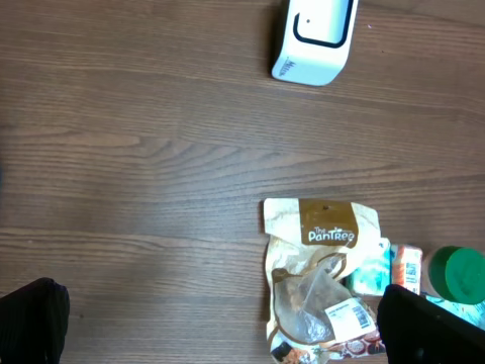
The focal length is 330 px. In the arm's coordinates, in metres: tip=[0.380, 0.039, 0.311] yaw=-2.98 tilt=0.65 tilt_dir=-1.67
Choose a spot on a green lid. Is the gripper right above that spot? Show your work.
Green lid: at (459, 266)
Spot straight below the gripper: (167, 253)
Gap right in the image ≈ 0.334 m
Gap up in the image ≈ -0.011 m
Image right, in the arm's axes = (cos(yaw), sin(yaw)) = (cos(-2.98), sin(-2.98)) = (-0.987, -0.161)
Image up, in the arm's axes = (-sin(yaw), cos(yaw)) = (0.161, -0.987)
Move = gap right · image right + gap up · image up = 0.334 · (-0.987, -0.161) + (-0.011) · (0.161, -0.987) = (-0.331, -0.043) m
Target = tip + move = (0.380, 0.039) + (-0.331, -0.043) = (0.049, -0.004) m
Distance to move = √((-0.331)² + (-0.043)²) = 0.334 m
Lined up (within 0.02 m)? 0.334 ≥ 0.02, so no
